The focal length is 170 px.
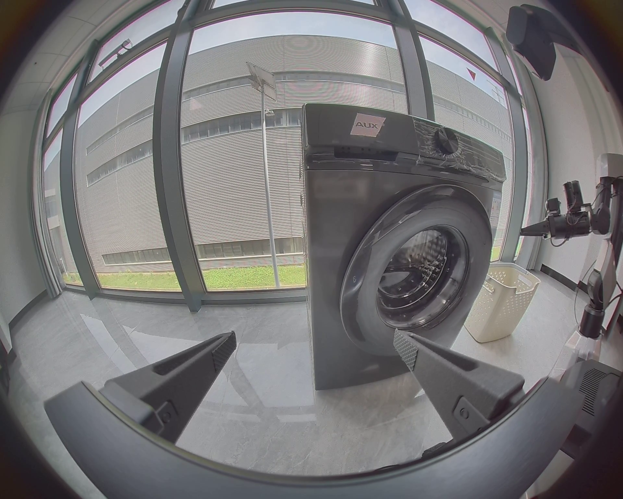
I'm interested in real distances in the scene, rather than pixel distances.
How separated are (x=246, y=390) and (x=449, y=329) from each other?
79.1 centimetres

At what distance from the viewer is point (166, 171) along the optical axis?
0.68 meters

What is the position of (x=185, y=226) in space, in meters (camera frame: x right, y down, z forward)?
(-0.752, -0.136, 0.868)

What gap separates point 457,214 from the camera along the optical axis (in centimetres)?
32.1

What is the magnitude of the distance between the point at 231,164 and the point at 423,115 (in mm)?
1116

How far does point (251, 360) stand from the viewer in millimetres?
646

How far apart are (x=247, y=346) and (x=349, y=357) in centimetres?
53.0

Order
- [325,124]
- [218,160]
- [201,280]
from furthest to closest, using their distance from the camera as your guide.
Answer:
[201,280] > [218,160] > [325,124]

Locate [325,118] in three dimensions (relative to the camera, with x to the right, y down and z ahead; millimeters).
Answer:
(25, -218, 237)

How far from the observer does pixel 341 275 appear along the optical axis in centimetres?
34.1

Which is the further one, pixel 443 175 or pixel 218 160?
pixel 218 160

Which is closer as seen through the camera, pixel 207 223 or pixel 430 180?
pixel 430 180

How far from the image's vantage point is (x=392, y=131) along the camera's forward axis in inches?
9.72

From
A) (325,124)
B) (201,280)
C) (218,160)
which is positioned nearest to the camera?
(325,124)

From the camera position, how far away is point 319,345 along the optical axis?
1.342 feet

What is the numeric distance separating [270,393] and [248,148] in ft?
3.75

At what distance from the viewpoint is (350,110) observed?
0.778ft

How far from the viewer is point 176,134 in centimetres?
68.7

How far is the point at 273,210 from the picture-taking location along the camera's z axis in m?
0.93

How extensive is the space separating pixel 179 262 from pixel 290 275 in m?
0.68

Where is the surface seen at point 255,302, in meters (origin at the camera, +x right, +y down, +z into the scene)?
(-0.352, 0.344, 1.034)

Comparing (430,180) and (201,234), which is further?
(201,234)

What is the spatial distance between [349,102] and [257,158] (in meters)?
0.61
